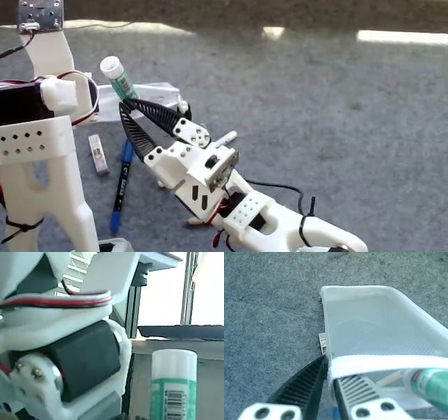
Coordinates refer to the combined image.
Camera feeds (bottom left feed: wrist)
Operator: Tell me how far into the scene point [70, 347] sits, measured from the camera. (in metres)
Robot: I'd say 0.121 metres.
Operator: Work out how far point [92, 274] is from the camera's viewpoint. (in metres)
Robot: Somewhere near 0.177 metres.
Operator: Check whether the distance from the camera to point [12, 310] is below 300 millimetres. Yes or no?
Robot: Yes
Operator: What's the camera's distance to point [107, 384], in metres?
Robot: It's roughly 0.138 metres from the lens.
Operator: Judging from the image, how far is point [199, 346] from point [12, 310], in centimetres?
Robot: Roughly 45.6 centimetres.
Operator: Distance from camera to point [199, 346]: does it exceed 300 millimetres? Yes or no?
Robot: Yes
